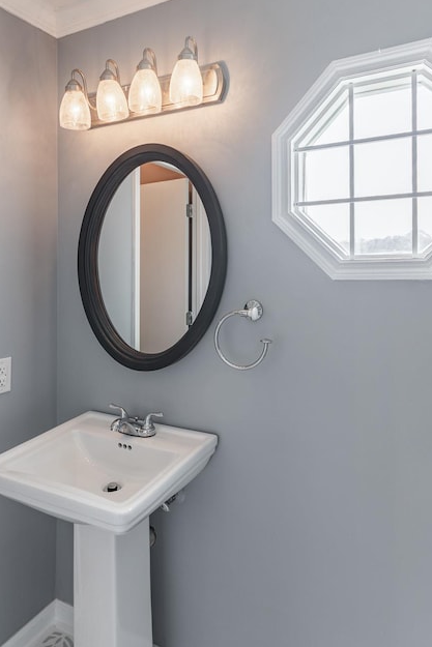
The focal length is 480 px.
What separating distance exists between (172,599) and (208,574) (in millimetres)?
200

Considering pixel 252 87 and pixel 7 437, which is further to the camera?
pixel 7 437

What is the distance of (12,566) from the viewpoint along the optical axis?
6.12 feet

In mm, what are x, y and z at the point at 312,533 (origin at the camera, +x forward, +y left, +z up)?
(1483, -283, -606)

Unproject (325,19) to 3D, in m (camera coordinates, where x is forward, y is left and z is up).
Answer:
(1.30, -0.31, 0.87)

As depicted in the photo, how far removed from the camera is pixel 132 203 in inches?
66.1

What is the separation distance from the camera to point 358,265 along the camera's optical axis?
51.9 inches

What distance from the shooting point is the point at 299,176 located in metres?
1.39

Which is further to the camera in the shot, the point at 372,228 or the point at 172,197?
the point at 172,197

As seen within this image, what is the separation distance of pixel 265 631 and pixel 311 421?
2.26 feet

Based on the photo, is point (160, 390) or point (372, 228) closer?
point (372, 228)

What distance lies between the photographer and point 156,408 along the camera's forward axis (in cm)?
173

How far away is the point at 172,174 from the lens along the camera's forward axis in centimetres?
158

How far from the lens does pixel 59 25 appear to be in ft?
5.81

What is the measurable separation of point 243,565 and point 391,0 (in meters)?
1.71

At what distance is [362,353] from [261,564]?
74 cm

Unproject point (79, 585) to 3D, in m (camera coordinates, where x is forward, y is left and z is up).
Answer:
(1.57, 0.42, -0.79)

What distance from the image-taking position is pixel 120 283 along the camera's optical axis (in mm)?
1739

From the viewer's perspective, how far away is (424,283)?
1.25 m

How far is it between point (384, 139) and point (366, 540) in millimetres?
1111

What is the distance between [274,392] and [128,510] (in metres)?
0.53
